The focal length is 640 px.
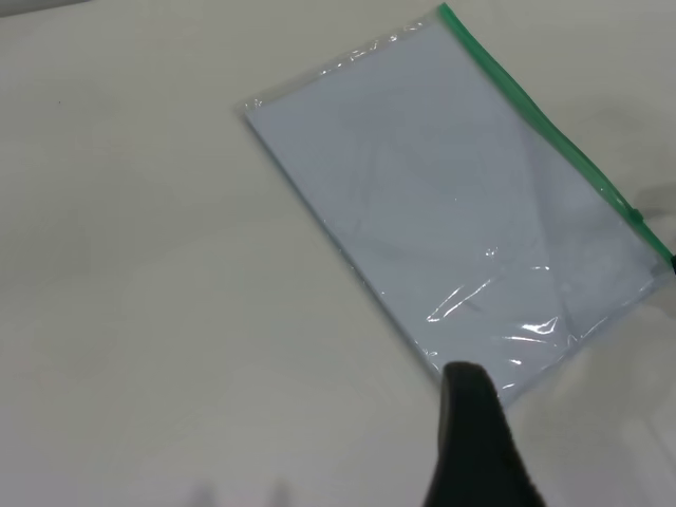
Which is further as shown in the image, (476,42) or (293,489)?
(476,42)

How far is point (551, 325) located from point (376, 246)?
15.0 centimetres

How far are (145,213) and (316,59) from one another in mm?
202

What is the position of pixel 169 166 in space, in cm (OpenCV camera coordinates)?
(-13.4, -7.2, 49.4)

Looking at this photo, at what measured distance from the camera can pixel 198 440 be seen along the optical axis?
0.428 m

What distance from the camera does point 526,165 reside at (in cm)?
56.3

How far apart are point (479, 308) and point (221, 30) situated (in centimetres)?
31.5

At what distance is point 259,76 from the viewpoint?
54.0 centimetres

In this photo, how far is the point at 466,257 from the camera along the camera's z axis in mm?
516

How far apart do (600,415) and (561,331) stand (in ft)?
0.224

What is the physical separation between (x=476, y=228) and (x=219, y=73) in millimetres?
246

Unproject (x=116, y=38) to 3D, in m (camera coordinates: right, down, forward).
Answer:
(-0.184, -0.180, 0.526)

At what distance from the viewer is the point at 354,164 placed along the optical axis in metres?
0.525

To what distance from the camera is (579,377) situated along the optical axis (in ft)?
1.630

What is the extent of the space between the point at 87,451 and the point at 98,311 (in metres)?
0.092

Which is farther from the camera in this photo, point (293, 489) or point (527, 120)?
point (527, 120)

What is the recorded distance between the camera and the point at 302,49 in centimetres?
55.9

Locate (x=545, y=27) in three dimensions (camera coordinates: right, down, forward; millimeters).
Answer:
(190, -222, 621)

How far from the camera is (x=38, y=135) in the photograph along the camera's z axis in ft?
1.581

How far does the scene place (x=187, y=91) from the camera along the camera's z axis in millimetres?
521
